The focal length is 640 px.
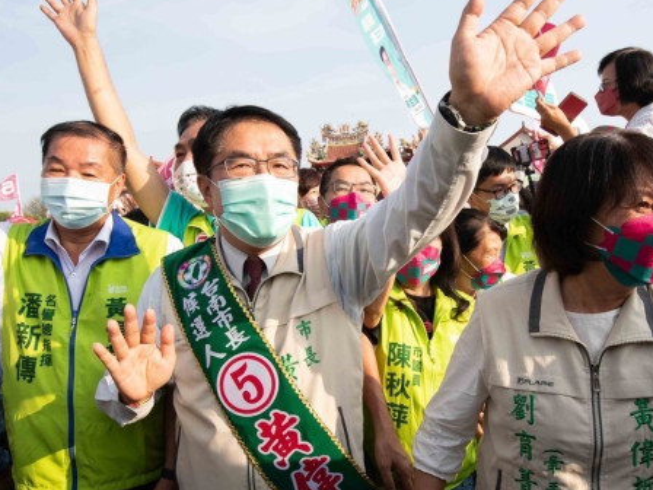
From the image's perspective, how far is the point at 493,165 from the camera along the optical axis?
4.07m

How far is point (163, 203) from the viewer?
329cm

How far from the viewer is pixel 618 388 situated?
61.4 inches

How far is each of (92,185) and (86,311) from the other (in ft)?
1.62

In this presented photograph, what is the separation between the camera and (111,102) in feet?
9.94

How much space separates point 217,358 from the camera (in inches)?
79.2

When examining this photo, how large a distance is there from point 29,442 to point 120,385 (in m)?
0.65

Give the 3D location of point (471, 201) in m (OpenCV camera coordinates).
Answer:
(0.94, -0.28, 4.07)

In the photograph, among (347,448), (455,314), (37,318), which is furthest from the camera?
(455,314)

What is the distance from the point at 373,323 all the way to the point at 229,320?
2.37 ft

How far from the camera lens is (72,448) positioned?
227 cm

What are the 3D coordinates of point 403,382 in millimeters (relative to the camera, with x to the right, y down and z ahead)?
(323, 579, 2653)

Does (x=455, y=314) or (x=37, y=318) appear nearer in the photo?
(x=37, y=318)

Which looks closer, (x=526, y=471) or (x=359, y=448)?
(x=526, y=471)

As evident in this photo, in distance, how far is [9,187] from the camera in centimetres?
1277

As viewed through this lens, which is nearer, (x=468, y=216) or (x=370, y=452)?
(x=370, y=452)

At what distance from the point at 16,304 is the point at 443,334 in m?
1.73

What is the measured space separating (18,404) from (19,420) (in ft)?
0.19

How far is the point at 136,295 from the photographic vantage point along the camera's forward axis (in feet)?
7.95

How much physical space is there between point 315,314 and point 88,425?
0.95 m

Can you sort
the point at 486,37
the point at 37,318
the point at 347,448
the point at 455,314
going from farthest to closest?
the point at 455,314, the point at 37,318, the point at 347,448, the point at 486,37

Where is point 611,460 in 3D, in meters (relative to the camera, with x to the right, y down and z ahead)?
(0.71, 0.54, 1.55)

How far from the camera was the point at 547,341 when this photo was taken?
64.5 inches
